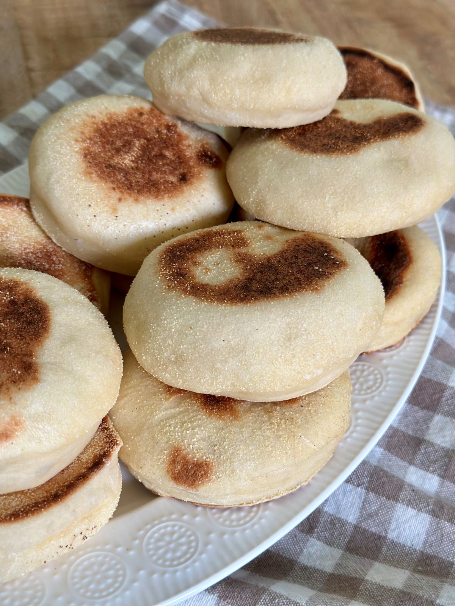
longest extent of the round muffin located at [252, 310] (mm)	90
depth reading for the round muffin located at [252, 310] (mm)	317
